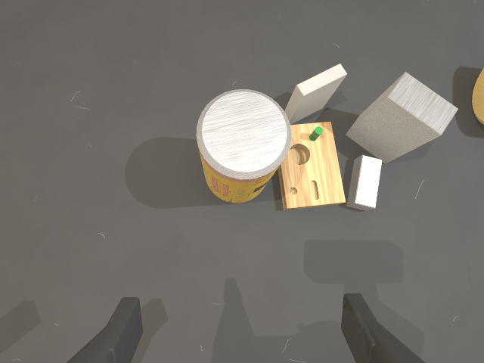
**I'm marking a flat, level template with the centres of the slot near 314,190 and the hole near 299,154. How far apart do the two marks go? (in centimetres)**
4.0cm

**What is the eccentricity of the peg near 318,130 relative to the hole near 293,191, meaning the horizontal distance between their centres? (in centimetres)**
6.2cm

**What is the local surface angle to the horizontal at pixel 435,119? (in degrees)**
0°

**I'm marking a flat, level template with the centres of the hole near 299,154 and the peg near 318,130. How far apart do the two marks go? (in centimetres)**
2.4cm

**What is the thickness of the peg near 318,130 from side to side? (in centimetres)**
0.8cm

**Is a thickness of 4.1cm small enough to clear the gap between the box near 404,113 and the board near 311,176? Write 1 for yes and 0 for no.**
0

